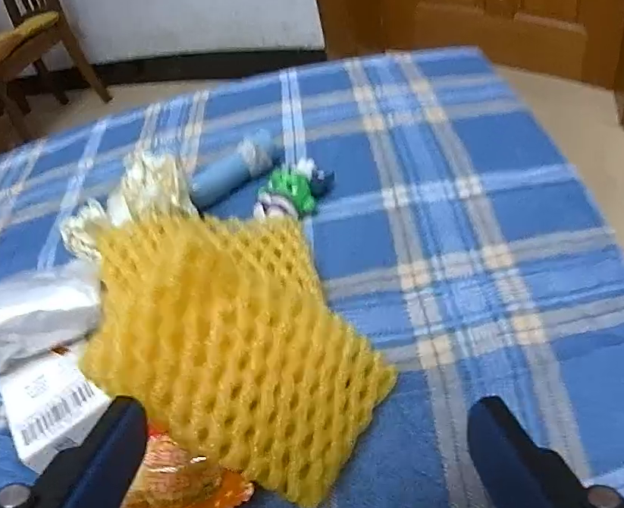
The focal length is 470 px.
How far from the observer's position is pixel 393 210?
21.6cm

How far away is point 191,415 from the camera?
118 millimetres

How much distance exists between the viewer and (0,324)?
150 mm

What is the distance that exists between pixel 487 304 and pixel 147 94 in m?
1.758

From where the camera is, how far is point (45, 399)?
15.5 centimetres

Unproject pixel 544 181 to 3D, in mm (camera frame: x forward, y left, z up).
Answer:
(213, -117, 38)

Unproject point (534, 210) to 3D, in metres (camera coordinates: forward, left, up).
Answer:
(0.201, -0.105, 0.021)

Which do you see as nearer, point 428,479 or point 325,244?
point 428,479

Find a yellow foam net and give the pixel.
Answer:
(227, 335)

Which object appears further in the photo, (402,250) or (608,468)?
(402,250)

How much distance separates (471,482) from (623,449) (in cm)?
5.7

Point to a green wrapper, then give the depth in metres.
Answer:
(291, 189), 0.215 metres

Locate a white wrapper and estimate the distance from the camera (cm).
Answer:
[28,320], 15.5 cm

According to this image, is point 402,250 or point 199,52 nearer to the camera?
point 402,250

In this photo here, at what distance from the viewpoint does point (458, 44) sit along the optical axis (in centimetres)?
133.4

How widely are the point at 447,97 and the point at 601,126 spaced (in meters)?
1.104

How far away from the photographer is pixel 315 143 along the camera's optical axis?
0.263 meters

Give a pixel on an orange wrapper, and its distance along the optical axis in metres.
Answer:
(180, 487), 0.131 metres

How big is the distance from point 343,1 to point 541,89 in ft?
2.091

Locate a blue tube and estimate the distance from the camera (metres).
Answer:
(227, 174), 0.239 metres

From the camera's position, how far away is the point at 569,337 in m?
0.156

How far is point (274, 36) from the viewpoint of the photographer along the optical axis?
4.465 ft
